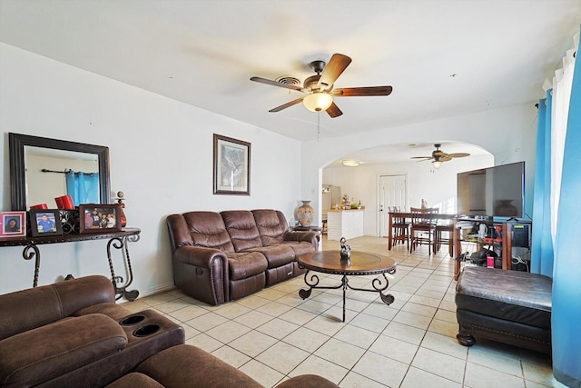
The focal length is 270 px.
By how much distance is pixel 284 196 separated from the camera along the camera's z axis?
538 centimetres

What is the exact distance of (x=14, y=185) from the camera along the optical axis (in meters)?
2.28

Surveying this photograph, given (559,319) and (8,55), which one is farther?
(8,55)

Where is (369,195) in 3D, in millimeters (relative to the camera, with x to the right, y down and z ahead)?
(2632, 60, 8828)

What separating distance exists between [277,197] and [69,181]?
3.22 metres

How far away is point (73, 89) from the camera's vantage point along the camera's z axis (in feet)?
8.68

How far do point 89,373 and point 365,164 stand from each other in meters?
8.52

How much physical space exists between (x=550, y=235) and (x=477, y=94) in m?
1.76

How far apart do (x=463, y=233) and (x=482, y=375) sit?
3.76 metres

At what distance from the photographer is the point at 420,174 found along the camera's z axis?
8.02m

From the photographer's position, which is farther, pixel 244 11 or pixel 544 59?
pixel 544 59

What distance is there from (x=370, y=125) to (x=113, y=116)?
375cm

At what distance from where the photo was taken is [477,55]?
2.38m

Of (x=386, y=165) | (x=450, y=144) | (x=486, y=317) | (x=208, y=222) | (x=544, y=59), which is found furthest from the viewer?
(x=386, y=165)

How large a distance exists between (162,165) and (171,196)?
41 cm

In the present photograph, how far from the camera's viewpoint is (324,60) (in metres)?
2.46

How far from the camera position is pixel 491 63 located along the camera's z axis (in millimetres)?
2510

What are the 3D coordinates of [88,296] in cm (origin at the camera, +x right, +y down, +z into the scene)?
(-128, 65, 169)

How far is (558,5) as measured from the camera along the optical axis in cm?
175

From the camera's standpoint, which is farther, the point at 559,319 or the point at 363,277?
the point at 363,277

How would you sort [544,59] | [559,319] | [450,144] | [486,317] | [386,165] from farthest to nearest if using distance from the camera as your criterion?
[386,165]
[450,144]
[544,59]
[486,317]
[559,319]

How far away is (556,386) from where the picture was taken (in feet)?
5.46

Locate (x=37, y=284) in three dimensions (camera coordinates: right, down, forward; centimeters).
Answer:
(-224, 80, 236)
